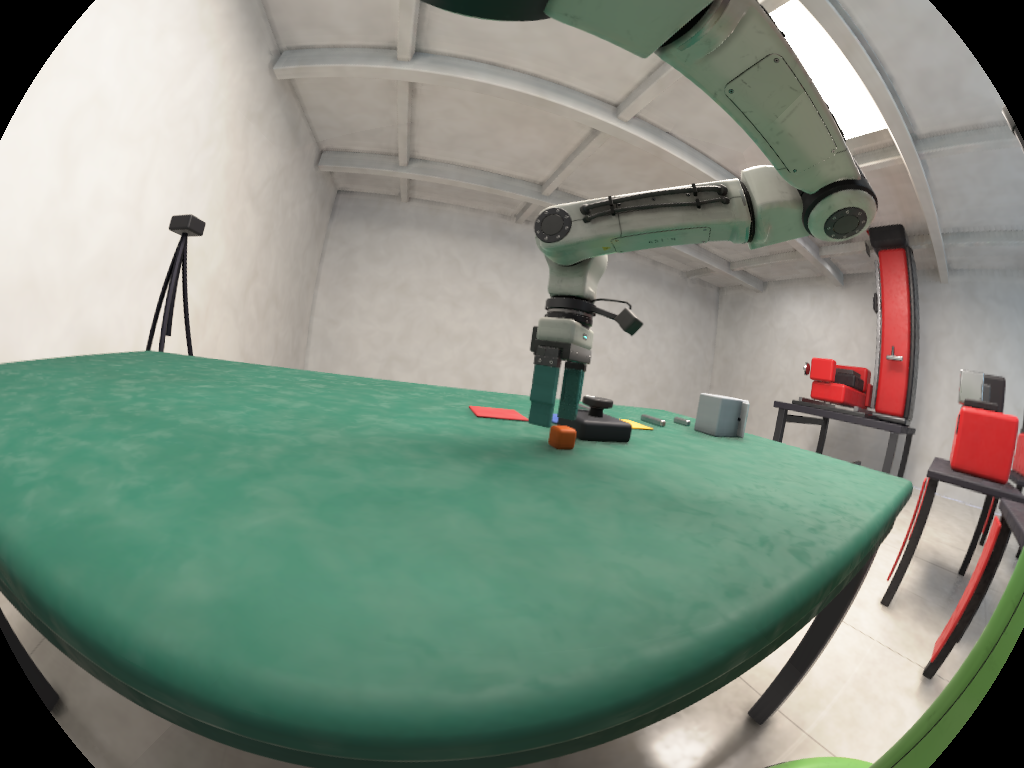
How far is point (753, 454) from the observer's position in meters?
0.55

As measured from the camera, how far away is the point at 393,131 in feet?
10.16

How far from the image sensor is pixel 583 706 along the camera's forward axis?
0.09 metres

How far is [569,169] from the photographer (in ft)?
11.43

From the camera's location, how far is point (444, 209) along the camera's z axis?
5243 millimetres

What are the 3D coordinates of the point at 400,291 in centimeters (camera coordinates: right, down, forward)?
(-181.5, -150.6, 522.6)

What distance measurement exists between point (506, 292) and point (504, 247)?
808 mm

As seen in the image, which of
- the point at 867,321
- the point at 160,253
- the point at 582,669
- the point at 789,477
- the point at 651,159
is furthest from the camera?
the point at 867,321

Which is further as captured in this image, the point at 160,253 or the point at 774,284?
the point at 774,284

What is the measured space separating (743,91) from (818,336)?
7.10 metres

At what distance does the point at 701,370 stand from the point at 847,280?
401.3 centimetres

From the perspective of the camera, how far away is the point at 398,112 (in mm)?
2555

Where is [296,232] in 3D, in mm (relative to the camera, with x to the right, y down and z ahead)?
(-2803, -1971, 3528)

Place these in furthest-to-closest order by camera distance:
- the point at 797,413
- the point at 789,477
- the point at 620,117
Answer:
the point at 797,413 > the point at 620,117 > the point at 789,477

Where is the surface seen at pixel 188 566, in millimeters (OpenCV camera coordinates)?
(-153, 86, 92)

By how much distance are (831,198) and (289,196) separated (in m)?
4.53

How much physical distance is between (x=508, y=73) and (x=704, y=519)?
3.30 meters

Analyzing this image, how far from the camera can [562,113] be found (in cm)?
234.9

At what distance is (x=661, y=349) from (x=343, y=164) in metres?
6.67

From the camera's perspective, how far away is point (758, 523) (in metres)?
0.24

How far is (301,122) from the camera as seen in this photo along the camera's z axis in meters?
2.54

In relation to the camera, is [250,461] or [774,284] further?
[774,284]
